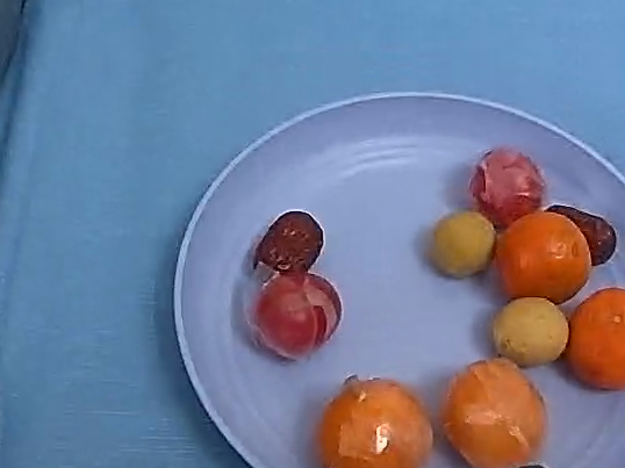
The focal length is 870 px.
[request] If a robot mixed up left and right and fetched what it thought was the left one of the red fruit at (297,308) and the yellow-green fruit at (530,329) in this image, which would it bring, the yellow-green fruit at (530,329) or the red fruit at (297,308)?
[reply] the yellow-green fruit
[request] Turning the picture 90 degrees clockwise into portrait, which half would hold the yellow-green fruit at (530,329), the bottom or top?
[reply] bottom
